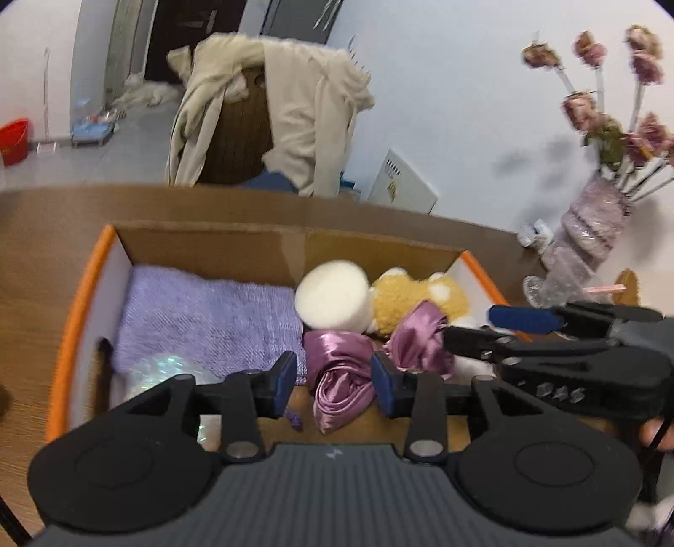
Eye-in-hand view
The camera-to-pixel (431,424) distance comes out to 68 millimetres.
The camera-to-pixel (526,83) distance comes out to 644 millimetres.
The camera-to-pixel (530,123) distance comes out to 664 millimetres.
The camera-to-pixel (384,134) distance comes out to 1359 millimetres.
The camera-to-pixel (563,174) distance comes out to 594 millimetres.
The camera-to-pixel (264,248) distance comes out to 240 millimetres.
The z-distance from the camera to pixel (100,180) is 1432 millimetres.
